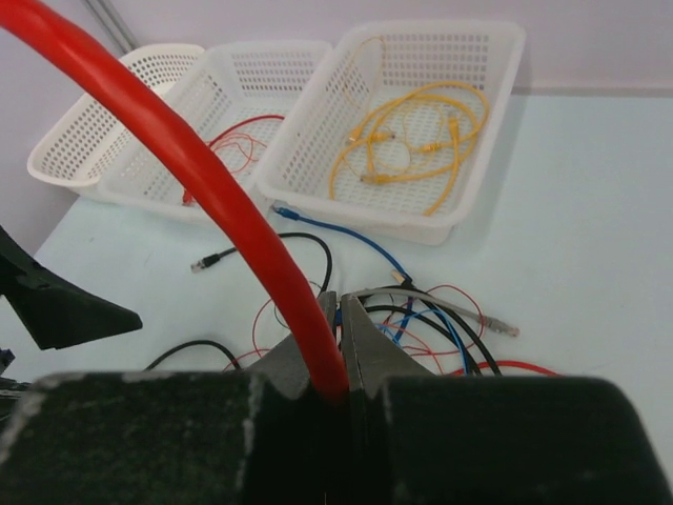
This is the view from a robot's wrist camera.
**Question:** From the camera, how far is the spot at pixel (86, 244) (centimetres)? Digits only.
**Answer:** 68.3

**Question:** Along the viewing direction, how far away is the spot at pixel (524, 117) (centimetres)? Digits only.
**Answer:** 58.9

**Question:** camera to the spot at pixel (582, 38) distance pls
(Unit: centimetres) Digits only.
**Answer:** 54.8

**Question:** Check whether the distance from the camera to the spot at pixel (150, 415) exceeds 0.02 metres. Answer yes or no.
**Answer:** yes

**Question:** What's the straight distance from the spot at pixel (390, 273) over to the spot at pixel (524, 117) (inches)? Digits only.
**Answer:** 12.3

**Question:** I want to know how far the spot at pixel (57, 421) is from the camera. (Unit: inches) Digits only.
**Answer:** 1.3

